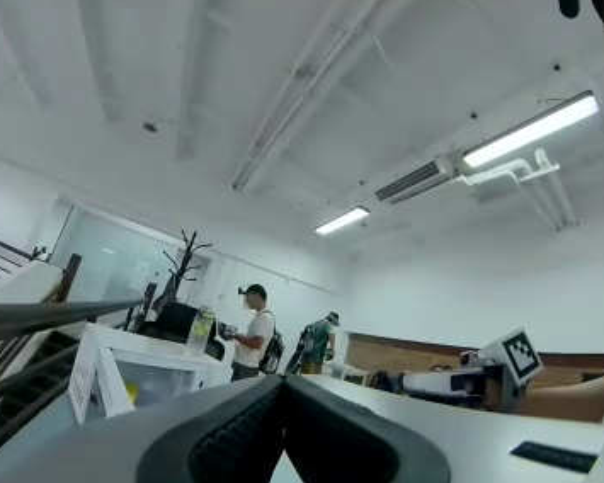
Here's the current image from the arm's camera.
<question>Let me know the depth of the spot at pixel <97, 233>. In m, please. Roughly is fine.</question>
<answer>4.4 m</answer>
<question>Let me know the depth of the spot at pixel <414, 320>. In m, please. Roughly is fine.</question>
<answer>3.7 m</answer>
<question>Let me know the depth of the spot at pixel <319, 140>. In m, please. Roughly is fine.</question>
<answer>3.2 m</answer>
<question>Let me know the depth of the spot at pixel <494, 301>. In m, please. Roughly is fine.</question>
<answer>2.7 m</answer>
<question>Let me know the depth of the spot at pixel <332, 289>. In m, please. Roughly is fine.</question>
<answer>5.3 m</answer>
